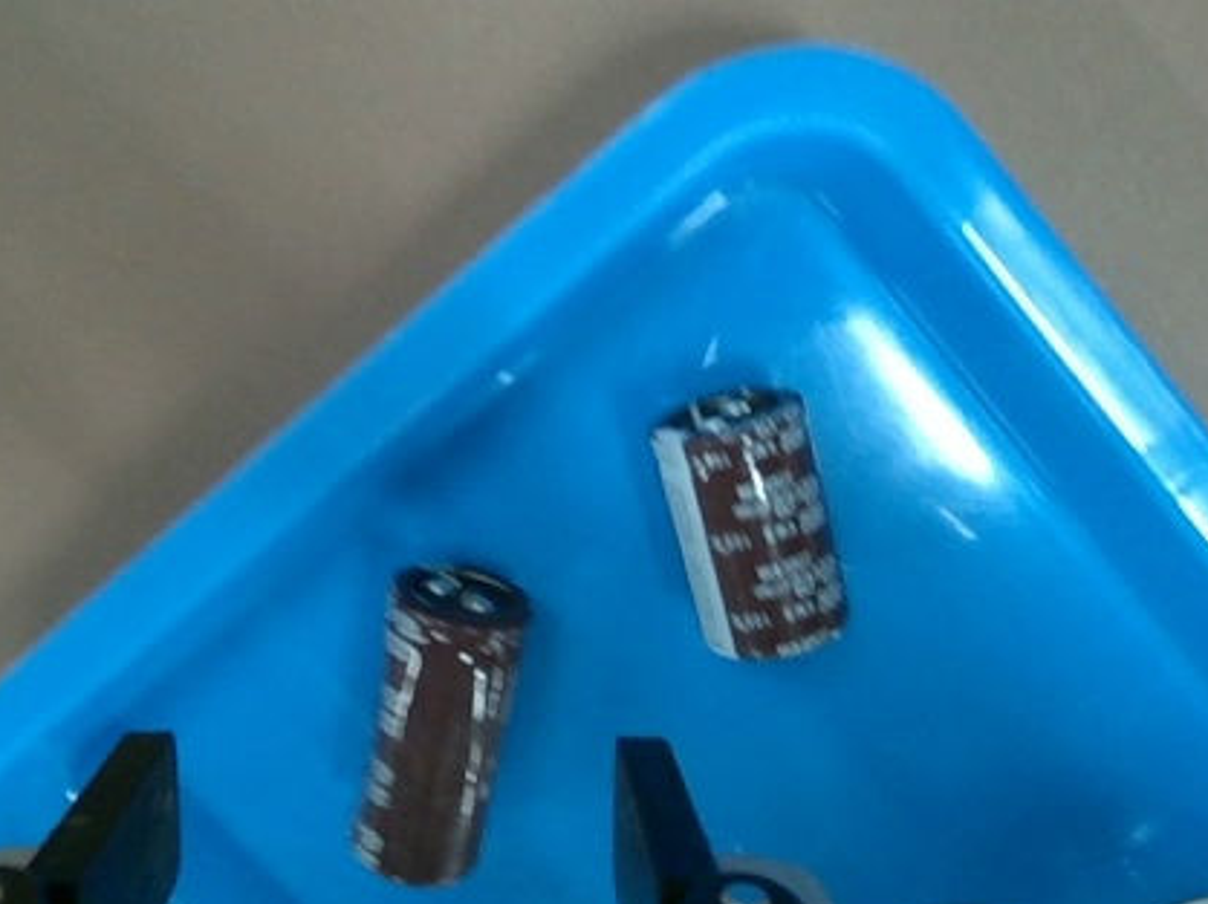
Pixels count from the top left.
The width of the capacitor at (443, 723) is 2.5 centimetres.
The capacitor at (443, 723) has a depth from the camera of 22.3 centimetres.
